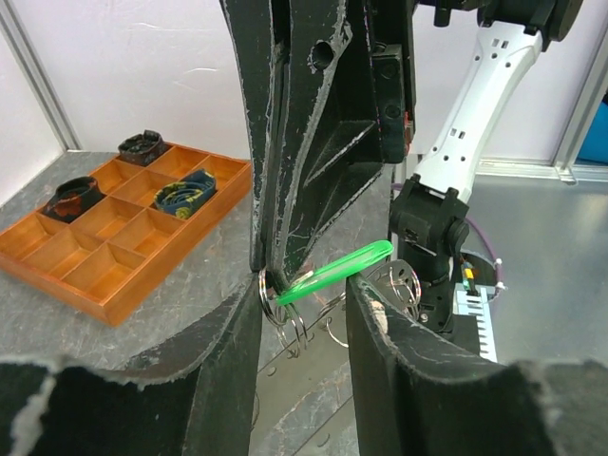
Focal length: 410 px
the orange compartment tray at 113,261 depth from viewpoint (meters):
0.612
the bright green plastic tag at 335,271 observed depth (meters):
0.143
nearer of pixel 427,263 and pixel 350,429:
pixel 350,429
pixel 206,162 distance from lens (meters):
0.741
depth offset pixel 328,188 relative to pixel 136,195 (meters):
-0.550
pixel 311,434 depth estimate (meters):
0.423
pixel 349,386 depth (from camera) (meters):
0.458
